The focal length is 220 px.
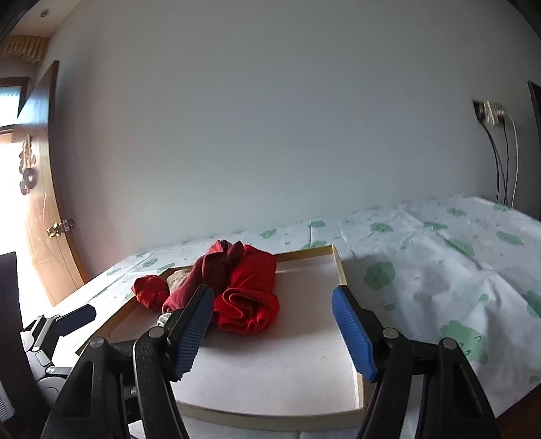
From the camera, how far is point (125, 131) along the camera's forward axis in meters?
0.610

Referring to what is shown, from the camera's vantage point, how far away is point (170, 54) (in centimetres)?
51.0

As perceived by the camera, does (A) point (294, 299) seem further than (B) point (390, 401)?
Yes

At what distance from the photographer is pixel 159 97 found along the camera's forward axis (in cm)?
56.0

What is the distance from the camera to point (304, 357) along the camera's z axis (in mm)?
161

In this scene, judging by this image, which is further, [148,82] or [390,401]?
[148,82]

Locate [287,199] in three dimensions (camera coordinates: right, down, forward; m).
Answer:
(0.045, -0.055, 0.590)

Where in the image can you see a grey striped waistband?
(163, 320)

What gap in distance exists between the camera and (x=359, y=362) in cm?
7.1

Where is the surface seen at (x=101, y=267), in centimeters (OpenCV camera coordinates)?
(-78.8, 21.2, 79.1)

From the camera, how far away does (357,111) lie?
0.493 m

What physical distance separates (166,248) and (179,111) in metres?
0.422

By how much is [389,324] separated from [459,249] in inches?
7.55

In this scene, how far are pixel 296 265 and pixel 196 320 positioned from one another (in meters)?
0.261

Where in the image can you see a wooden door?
(44, 206)

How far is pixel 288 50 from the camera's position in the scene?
467 millimetres

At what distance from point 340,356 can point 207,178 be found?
56.1cm

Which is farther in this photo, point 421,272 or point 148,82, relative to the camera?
point 148,82

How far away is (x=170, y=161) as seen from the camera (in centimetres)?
60.9
